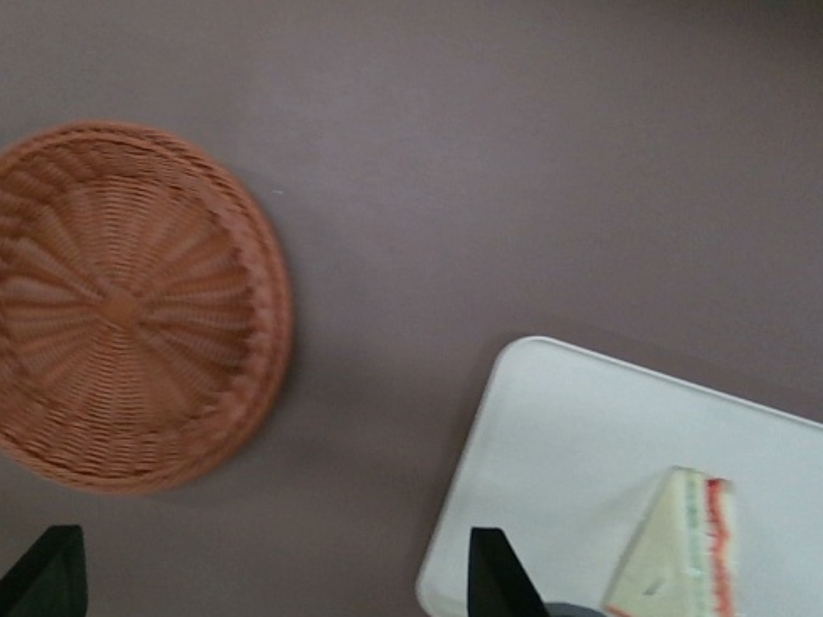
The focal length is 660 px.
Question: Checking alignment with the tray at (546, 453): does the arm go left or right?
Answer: I'd say right.

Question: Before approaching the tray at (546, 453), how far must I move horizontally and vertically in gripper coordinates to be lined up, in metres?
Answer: It's 0.196 metres to the right and 0.118 metres down in the gripper's frame.

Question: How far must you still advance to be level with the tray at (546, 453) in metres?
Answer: Estimated 0.373 metres.

